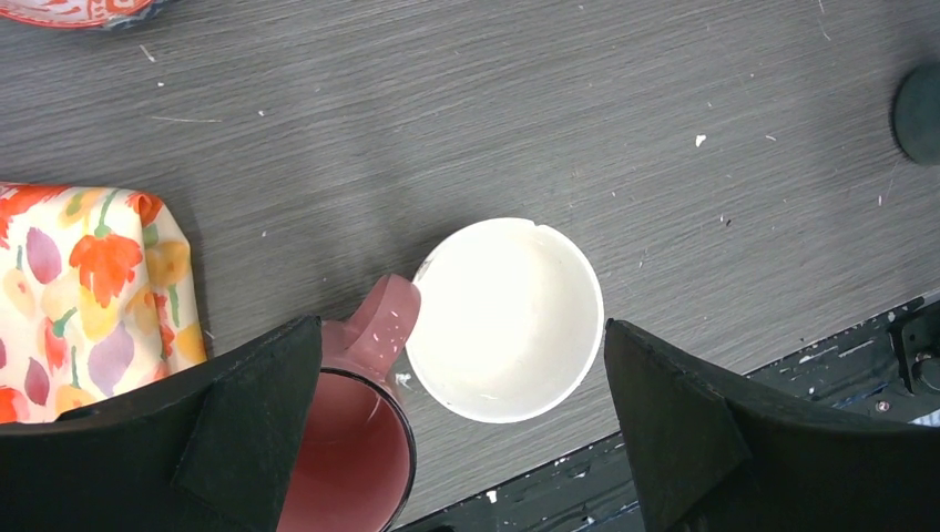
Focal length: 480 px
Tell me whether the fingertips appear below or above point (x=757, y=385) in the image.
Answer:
above
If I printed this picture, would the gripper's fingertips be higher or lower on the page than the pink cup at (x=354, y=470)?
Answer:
higher
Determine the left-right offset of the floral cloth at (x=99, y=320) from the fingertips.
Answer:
7.0 inches left
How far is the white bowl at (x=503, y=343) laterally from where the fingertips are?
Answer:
1.0 inches right
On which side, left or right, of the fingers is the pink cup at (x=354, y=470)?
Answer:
left
